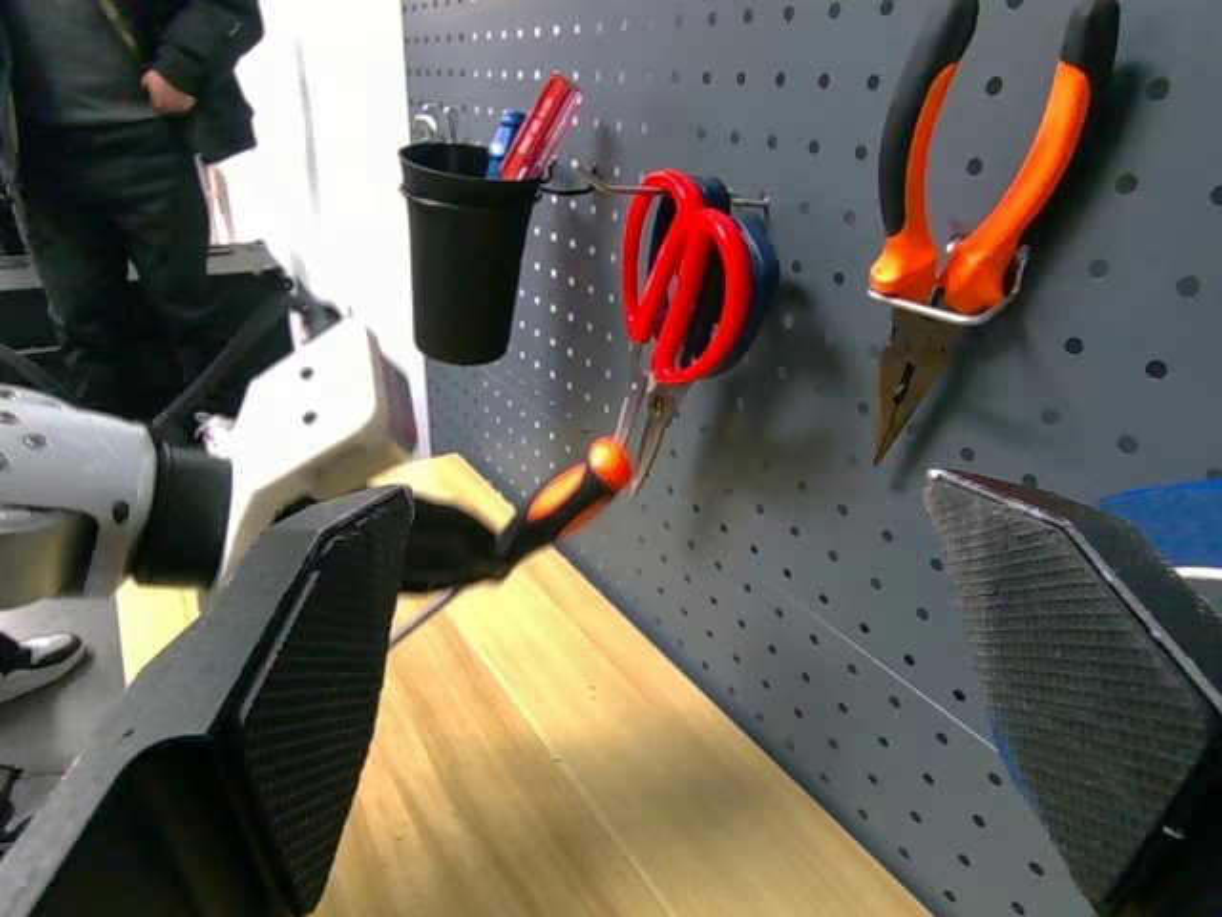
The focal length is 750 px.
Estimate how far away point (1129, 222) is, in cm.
21.9
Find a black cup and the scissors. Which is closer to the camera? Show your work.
Black cup: pixel (468, 220), depth: about 41.8 cm
Scissors: pixel (707, 323), depth: about 32.8 cm
Compare the depths: 32.8 < 41.8
Answer: scissors
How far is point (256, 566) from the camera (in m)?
0.075
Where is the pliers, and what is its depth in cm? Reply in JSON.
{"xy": [940, 304], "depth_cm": 25.0}
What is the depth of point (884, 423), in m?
0.278
